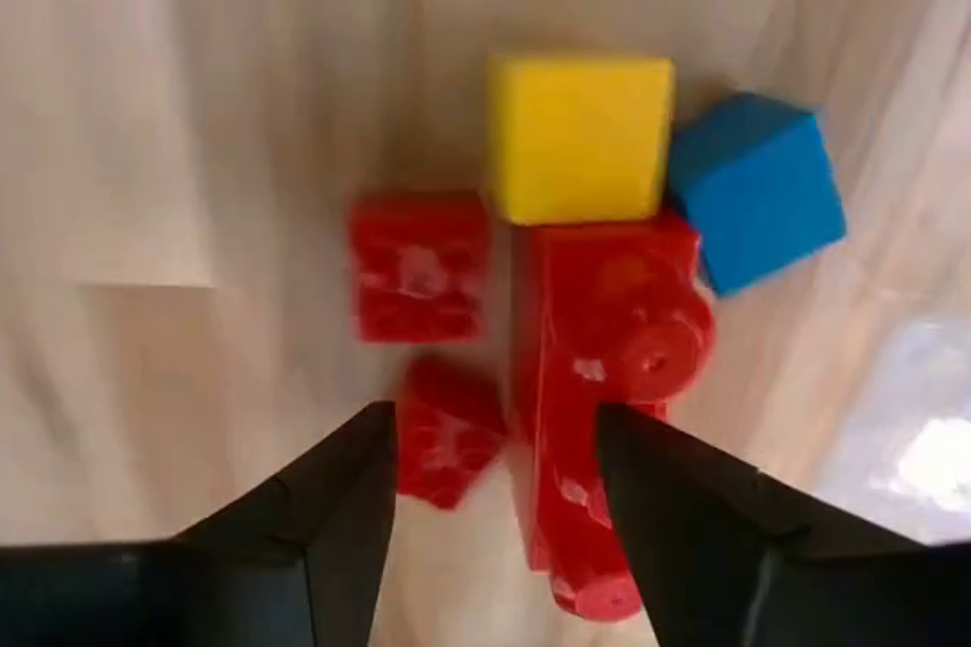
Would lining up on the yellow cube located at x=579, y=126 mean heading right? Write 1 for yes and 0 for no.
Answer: 1
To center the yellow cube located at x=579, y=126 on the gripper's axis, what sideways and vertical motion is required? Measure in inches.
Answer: right by 0.5 inches / up by 2.0 inches
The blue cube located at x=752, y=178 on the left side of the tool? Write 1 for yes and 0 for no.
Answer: 0
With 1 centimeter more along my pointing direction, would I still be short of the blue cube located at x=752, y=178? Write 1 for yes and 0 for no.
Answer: 1
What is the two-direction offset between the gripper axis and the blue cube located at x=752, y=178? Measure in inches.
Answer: right by 2.0 inches / up by 1.7 inches
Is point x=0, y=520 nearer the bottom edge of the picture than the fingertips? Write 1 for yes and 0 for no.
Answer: 1
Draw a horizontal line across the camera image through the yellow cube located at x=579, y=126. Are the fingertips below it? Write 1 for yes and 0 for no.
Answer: 1
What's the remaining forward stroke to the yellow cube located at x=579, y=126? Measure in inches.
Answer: 0.7 inches
